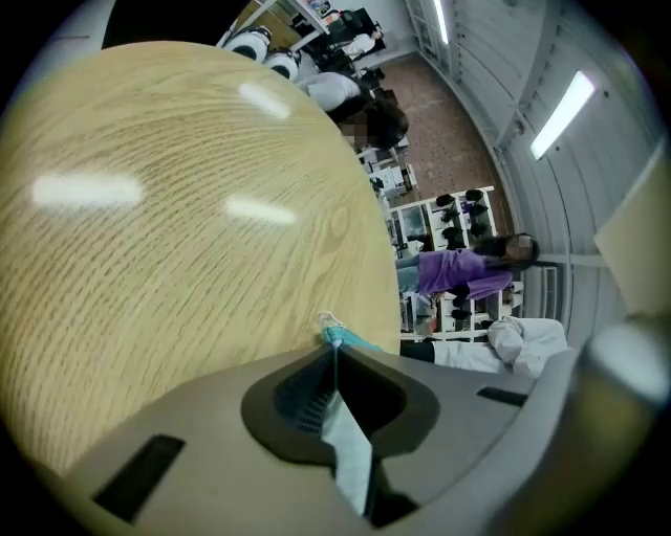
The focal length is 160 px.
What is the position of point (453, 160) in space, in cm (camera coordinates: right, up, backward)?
(218.2, 199.3, -216.3)

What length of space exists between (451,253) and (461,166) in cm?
265.8

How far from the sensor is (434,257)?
91.8cm

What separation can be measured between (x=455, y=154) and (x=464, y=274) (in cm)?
293.9

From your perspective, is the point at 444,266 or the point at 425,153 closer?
the point at 444,266

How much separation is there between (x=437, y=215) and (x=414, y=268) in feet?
5.102

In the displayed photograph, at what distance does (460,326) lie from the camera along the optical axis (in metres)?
1.892

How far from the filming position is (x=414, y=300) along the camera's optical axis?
221.8 centimetres

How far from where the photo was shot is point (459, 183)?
2.185 metres

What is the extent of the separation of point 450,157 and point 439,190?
27.93 inches

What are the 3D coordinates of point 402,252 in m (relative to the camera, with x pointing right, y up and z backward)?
(0.960, 0.233, -2.136)

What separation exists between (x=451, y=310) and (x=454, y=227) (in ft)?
3.815

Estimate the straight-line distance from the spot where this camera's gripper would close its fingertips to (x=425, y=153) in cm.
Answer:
365.7

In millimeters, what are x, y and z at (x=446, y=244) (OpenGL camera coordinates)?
(1554, 346, -1929)

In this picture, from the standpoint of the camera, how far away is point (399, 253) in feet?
7.044

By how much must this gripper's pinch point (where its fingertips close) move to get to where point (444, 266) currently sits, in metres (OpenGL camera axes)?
(0.655, 0.071, -0.739)

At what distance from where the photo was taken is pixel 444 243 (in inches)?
76.57

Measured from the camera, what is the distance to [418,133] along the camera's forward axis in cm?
237.3

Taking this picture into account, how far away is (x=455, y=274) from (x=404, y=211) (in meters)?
1.689

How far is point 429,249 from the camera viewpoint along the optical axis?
2131 mm

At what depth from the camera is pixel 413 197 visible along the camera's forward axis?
2.616 meters
